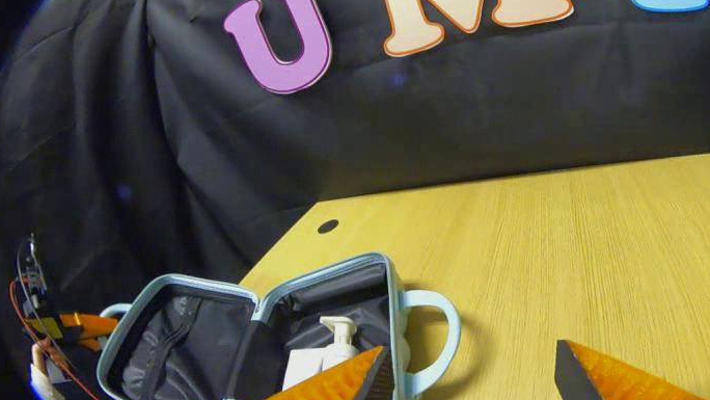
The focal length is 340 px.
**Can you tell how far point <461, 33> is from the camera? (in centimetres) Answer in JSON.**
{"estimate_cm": 55.5}

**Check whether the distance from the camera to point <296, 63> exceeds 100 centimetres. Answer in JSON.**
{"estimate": false}

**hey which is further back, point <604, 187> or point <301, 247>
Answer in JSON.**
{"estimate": "point <301, 247>"}

